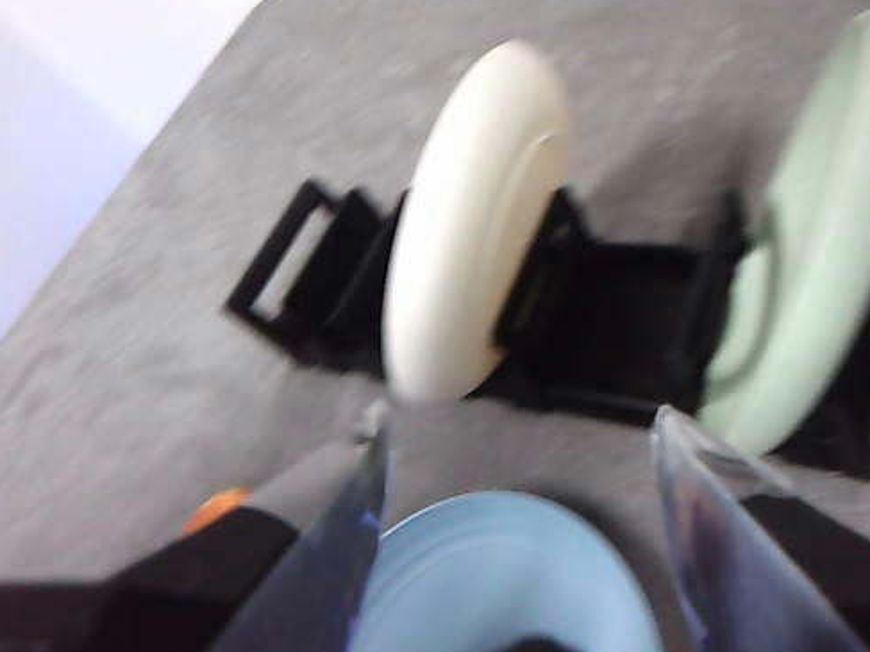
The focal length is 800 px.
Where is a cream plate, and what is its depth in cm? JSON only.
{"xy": [476, 243], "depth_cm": 35.0}
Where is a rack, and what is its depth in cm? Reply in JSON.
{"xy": [601, 317], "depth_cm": 48.0}
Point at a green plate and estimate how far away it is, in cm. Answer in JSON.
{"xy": [824, 224], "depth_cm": 24.3}
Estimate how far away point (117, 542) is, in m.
0.563
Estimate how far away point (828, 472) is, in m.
0.372
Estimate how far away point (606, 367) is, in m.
0.457
